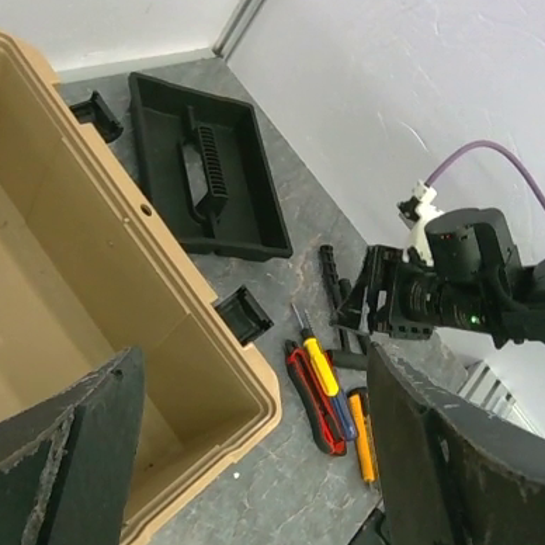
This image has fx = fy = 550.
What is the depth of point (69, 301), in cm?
60.0
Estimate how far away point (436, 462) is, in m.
0.09
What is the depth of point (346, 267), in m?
0.89
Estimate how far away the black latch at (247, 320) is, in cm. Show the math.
True size ≈ 4.8 cm
Opposite edges: (229, 296), (259, 336)
Size in pixels = √((259 - 229)² + (336 - 296)²) = 50 px
Depth = focal length · true size / size in pixels = 550 · 4.8 / 50 = 52.8 cm
